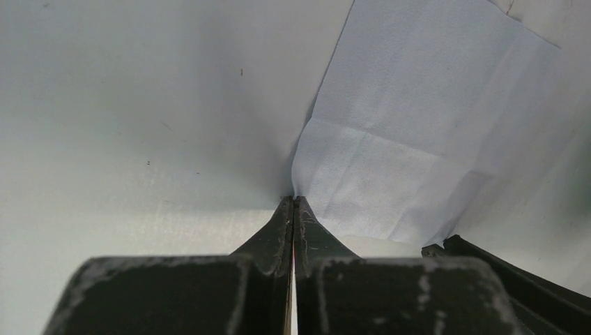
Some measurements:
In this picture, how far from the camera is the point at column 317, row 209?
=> 6.3 inches, roughly.
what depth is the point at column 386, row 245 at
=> Roughly 7.7 inches.
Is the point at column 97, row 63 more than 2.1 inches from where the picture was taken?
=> Yes
